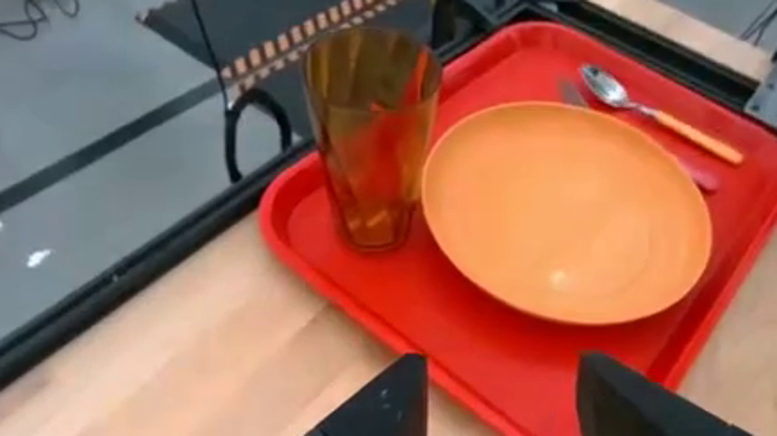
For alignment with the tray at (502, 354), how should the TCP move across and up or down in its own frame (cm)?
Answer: 2.6 centimeters right; 14.5 centimeters down.
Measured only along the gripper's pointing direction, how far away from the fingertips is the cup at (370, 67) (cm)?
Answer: 33.1 centimeters.
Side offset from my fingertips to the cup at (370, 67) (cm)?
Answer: 6.9 centimeters left.
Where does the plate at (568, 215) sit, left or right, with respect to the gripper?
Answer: Right.
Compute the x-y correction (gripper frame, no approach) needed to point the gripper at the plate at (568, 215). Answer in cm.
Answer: 9.2 centimeters right; 6.7 centimeters down.
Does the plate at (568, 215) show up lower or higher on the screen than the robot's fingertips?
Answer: Higher.
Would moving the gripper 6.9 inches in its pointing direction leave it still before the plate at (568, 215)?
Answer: Yes.
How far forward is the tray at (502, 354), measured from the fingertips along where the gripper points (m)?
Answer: 0.292 meters.
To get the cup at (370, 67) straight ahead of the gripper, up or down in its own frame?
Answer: Up.
